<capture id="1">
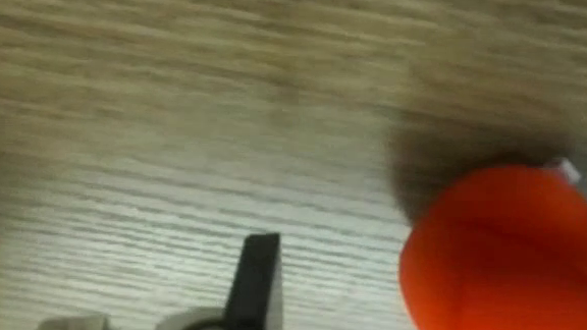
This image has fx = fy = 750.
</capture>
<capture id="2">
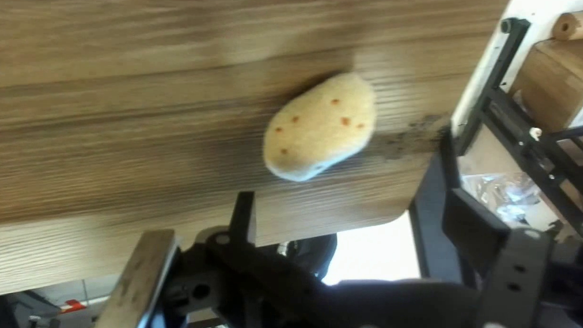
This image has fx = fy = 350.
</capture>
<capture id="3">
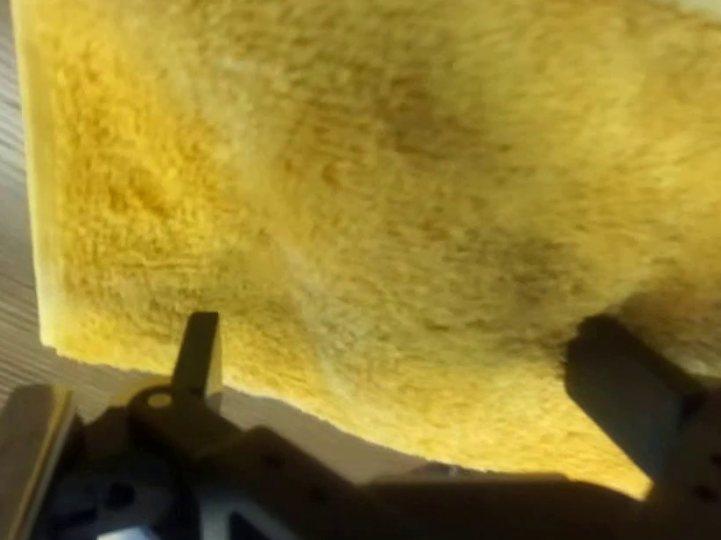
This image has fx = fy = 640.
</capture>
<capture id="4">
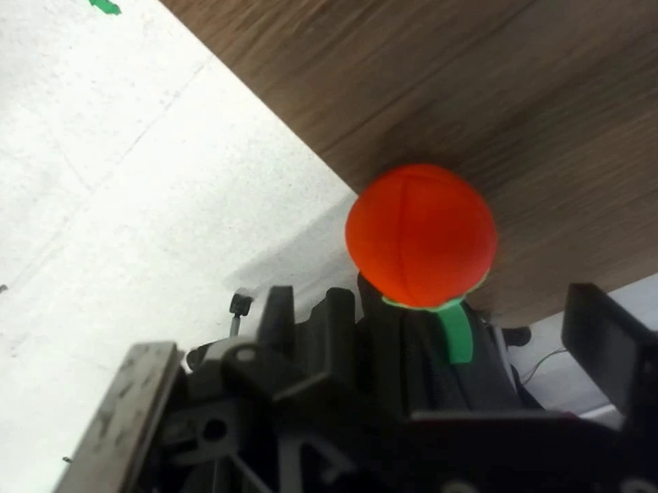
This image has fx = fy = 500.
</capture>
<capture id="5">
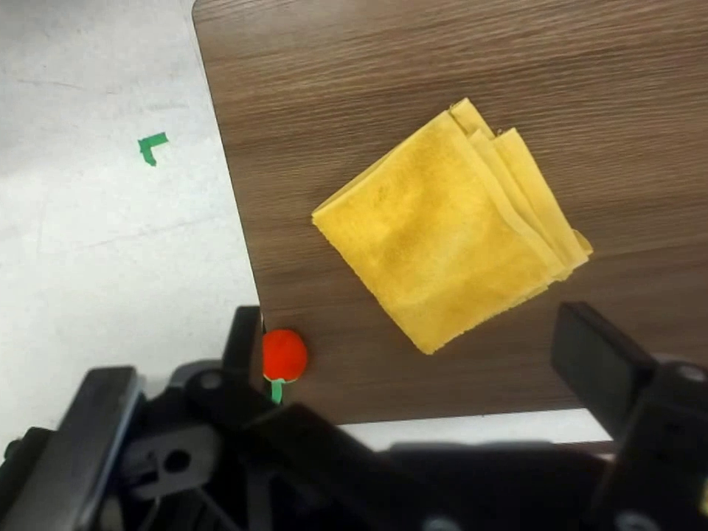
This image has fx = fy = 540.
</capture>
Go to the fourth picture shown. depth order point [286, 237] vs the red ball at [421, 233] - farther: point [286, 237]
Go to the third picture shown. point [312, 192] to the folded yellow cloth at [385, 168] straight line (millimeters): 15
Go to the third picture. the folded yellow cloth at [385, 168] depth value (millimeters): 128
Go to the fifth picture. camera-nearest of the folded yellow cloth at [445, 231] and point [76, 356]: folded yellow cloth at [445, 231]
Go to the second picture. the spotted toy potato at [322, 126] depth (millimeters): 157
